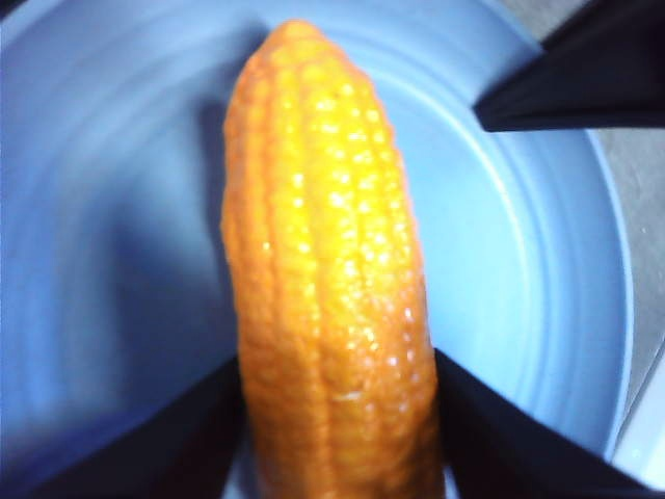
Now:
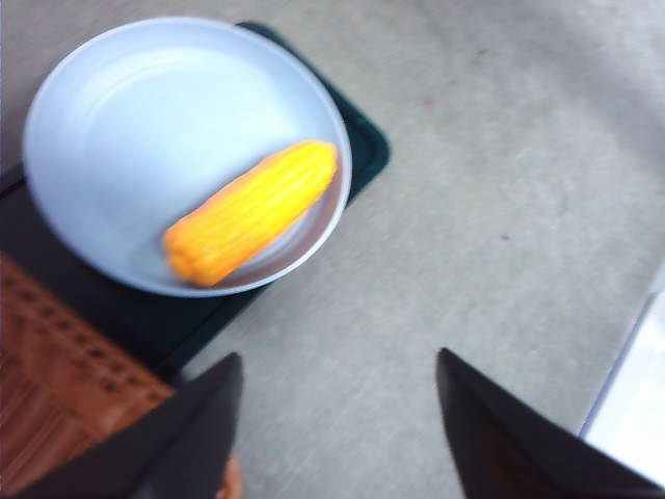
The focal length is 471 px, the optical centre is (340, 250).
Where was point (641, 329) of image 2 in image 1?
out of view
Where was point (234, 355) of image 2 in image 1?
on the gripper
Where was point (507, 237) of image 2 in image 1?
hidden
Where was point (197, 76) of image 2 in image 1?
out of view
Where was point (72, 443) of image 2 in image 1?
out of view
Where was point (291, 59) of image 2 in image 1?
out of view
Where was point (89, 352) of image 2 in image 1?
out of view
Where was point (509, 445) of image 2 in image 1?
on the gripper
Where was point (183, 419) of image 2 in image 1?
on the gripper
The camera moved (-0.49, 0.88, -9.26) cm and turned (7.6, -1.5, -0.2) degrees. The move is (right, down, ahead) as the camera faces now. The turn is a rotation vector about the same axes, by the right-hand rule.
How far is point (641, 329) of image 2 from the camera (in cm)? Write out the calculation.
Same point in image 1: out of view, so can't triangulate
Depth: about 39.3 cm
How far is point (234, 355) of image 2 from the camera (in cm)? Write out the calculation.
Same point in image 1: it moves with the camera, so can't triangulate
Depth: about 11.8 cm
